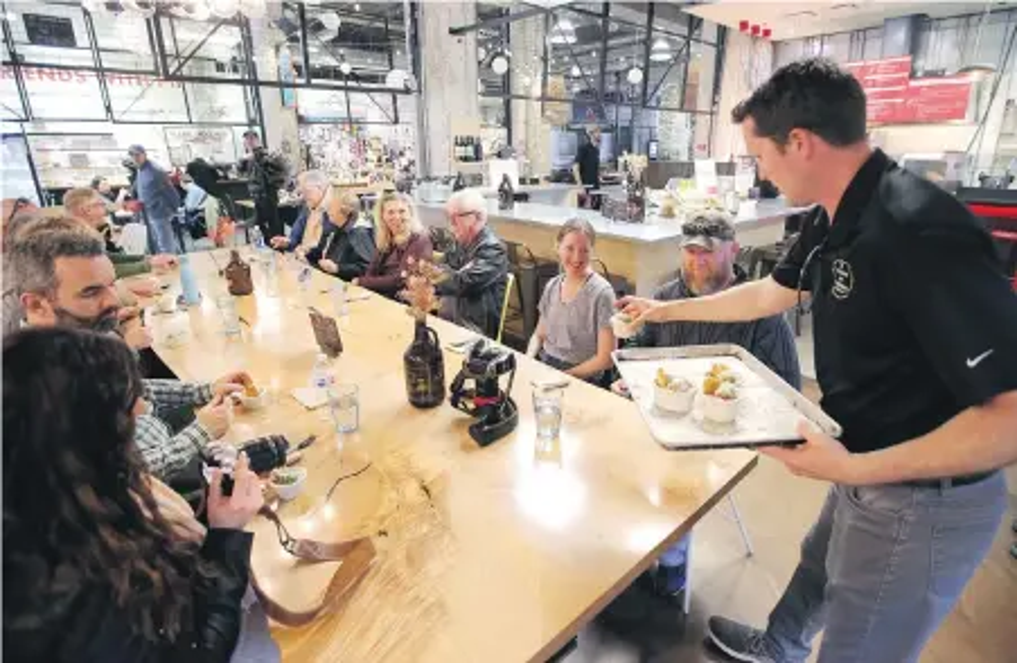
### How far is it from the metal serving tray at (754, 402) over to the dark grey jacket at (743, 334)?
a. 30 cm
b. 10 cm
c. 17 cm
d. 51 cm
d

### What's the distance to the black camera at (255, 456) from the camera position?
a. 131 cm
b. 88 cm
c. 195 cm
d. 59 cm
a

### Determine whether the man wearing baseball cap at (747, 334) is positioned farther from the camera than the metal serving tray at (754, 402).
a. Yes
b. No
a

### please estimate depth for the dark grey jacket at (743, 334)
a. 187 cm
b. 348 cm
a

### Distance from camera: which is greater, the point at (817, 93) or the point at (32, 389)?
a. the point at (32, 389)
b. the point at (817, 93)
b

### Estimate depth: the point at (55, 355).
a. 360 cm
b. 758 cm
c. 171 cm
d. 81 cm
d

### Does the gap between the lens and the point at (905, 219) exceed 150 cm?
a. Yes
b. No
b

### Estimate the true distance between the black camera at (255, 456) and the man wearing baseball cap at (747, 334).
a. 64 cm
b. 134 cm
c. 15 cm
d. 31 cm
b

